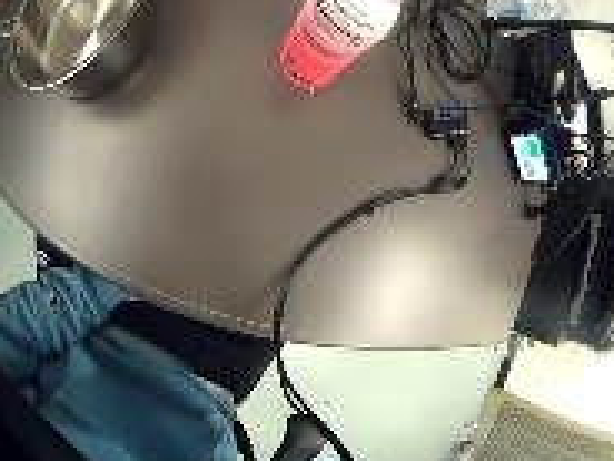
From where this photo was taken, how far away is the spot at column 575, row 309? No need to be exact.
The spot at column 575, row 309 sits about 0.47 m away.
Which is nearer to the camera, would you say: the spot at column 468, row 215 or the spot at column 382, row 5?
That's the spot at column 382, row 5.
Would you say the spot at column 478, row 248 lies more than 0.2 m from where the camera is? Answer yes or no.
yes
Tell me how far into the scene the spot at column 248, row 182 sits, measured from the camera. No need to be exact.
That's 0.27 m.
Give the depth of the spot at column 502, row 145 relative to the camera. No need to be exact.
The camera is 0.37 m from the spot at column 502, row 145.
What depth would a depth sensor at the camera report for the spot at column 472, row 202? No need to be exact.
Its depth is about 0.36 m.
